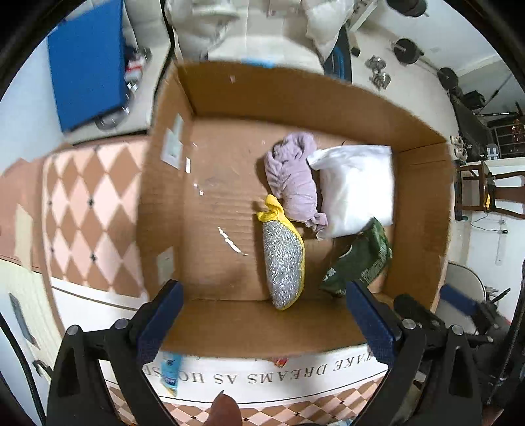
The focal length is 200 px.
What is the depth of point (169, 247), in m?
0.194
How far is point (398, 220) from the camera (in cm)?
27.0
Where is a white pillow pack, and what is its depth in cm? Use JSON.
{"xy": [358, 186], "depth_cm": 20.2}
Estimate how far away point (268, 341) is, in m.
0.167
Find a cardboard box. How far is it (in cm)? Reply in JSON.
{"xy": [315, 98], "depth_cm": 17.6}
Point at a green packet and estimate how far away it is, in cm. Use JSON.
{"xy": [361, 259], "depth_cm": 21.3}
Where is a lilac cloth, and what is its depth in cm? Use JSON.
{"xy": [295, 180], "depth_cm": 21.0}
